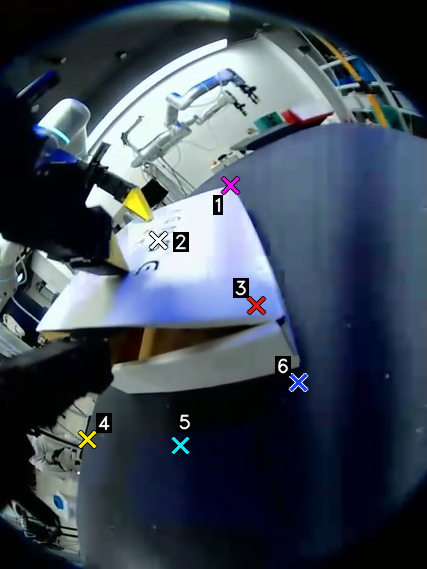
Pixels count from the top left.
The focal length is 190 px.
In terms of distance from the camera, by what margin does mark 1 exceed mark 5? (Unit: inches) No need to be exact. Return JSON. {"value_in": 10}
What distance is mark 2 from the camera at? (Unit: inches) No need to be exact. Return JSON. {"value_in": 5}
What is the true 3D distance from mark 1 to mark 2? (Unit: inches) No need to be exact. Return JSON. {"value_in": 12}
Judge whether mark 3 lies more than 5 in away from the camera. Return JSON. {"value": false}
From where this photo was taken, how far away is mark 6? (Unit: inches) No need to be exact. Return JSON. {"value_in": 3}
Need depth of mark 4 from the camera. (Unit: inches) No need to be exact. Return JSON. {"value_in": 5}
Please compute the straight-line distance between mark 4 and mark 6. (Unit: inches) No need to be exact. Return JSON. {"value_in": 9}
